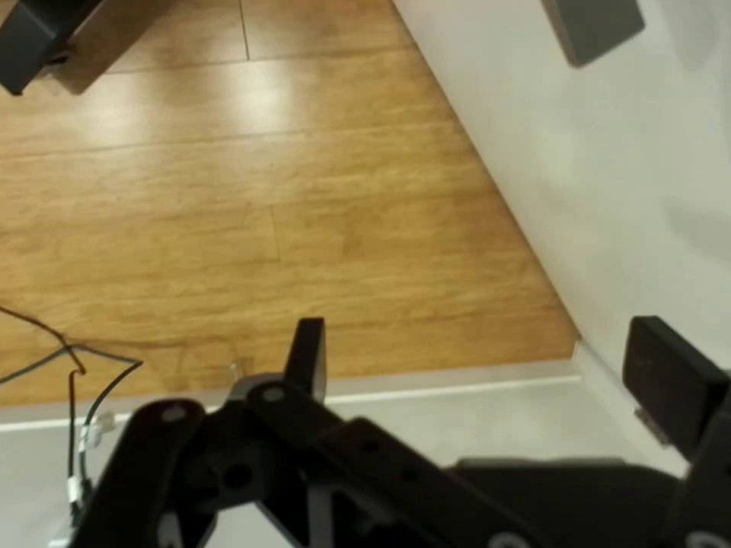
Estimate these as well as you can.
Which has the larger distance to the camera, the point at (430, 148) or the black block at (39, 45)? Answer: The point at (430, 148).
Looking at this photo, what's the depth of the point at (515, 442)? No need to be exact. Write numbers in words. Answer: One hundred two centimetres.
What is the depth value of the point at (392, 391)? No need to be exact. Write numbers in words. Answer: One hundred twenty centimetres.
